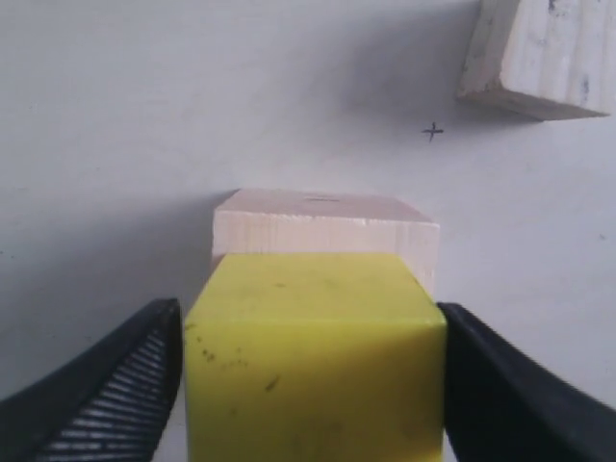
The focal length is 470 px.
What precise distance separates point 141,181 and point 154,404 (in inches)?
6.23

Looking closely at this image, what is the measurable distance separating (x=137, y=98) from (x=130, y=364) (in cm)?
17.6

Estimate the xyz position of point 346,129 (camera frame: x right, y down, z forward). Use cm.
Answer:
(2.0, -4.0, 23.8)

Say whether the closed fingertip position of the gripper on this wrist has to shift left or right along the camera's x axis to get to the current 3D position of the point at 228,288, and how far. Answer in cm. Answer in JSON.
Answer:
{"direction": "left", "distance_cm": 2.2}

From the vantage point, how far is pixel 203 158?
23.9 cm

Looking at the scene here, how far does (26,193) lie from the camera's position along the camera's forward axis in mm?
240

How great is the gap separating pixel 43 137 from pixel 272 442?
200 mm

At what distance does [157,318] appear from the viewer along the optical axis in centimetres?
10.2

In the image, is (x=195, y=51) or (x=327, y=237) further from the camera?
(x=195, y=51)

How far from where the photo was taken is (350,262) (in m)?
0.153

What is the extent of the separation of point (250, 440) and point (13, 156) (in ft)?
0.666

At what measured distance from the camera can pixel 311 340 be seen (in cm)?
10.3

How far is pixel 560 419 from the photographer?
0.230 feet

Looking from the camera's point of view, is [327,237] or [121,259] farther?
[121,259]

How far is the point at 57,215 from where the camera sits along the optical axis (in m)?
0.242

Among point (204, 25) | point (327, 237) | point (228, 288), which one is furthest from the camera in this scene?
point (204, 25)

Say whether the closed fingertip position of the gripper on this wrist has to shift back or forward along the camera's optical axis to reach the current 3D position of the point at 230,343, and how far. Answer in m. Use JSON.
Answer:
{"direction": "back", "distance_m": 0.018}

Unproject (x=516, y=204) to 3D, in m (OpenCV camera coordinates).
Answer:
(0.108, -0.003, 0.245)

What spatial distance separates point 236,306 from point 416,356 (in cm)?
4.2

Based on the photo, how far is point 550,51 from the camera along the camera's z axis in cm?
18.7

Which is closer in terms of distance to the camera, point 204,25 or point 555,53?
point 555,53

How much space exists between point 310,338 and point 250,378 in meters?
0.016

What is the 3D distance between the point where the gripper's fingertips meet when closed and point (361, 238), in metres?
0.054

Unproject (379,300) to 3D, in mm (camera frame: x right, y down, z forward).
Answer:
(18, 22, 116)

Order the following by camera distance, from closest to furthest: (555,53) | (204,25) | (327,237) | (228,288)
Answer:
1. (228,288)
2. (327,237)
3. (555,53)
4. (204,25)

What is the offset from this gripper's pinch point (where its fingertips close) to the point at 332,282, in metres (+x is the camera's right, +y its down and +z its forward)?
(0.006, -0.012, 0.012)

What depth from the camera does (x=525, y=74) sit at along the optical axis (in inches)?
7.38
